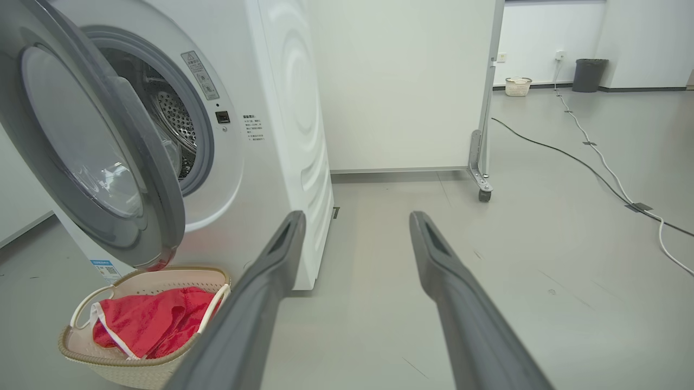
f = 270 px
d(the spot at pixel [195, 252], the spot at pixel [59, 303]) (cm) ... 51
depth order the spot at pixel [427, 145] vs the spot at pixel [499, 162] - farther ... spot at pixel [499, 162]
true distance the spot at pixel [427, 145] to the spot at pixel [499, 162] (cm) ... 47
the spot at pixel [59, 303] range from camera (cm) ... 71
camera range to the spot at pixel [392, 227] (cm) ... 90
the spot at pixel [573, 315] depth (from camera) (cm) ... 57
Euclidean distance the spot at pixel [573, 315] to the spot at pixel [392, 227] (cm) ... 50
